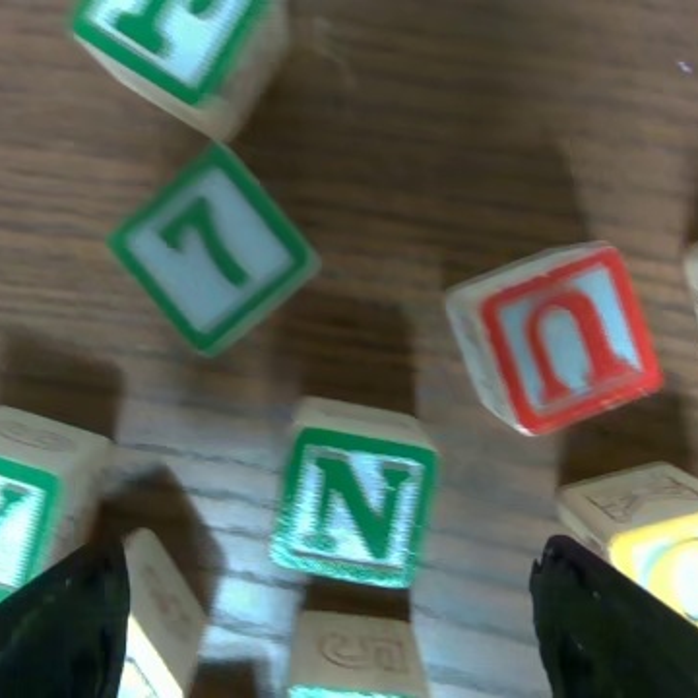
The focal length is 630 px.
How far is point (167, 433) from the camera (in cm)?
15.4
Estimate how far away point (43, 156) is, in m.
0.147
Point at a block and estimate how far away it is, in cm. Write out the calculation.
Pixel: (212, 249)
Edges: (163, 191), (265, 313)
Span in the image = √((265 − 163)² + (313 − 191)²) = 159 px
True span ≈ 3.0 cm
Depth = focal length × true span ÷ span in the image = 630 × 3.0 ÷ 159 = 11.9 cm
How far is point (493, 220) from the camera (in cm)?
14.9
